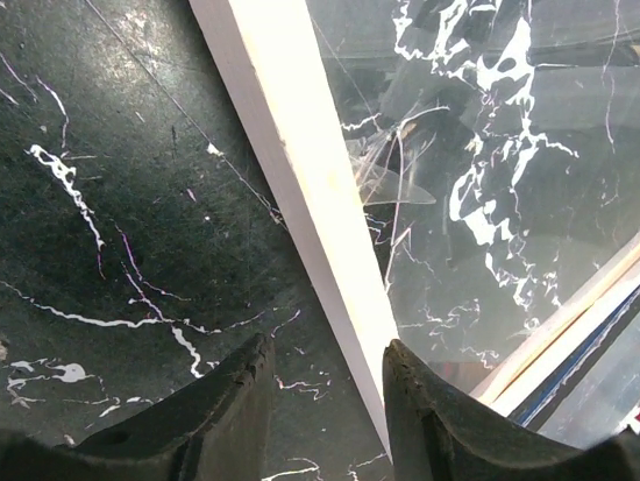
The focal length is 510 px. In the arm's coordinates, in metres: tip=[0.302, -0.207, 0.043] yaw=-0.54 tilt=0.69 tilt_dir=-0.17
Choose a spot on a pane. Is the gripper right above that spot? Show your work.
Pane: at (533, 110)
Spot straight below the gripper: (279, 301)
Error right in the image ≈ 0.121 m
Error up in the image ≈ 0.041 m
Image right, in the arm's axes = (cos(yaw), sin(yaw)) = (cos(-0.54), sin(-0.54)) = (0.858, -0.514)
Image up, in the arm's axes = (-sin(yaw), cos(yaw)) = (0.514, 0.858)
Move = error right × image right + error up × image up = 0.121 × (0.858, -0.514) + 0.041 × (0.514, 0.858) = (0.125, -0.027) m
New position = tip + move = (0.302, -0.207) + (0.125, -0.027) = (0.427, -0.234) m
Length of the move = √(0.125² + (-0.027)²) = 0.128 m
Lined up (within 0.02 m)? 0.128 ≥ 0.02, so no
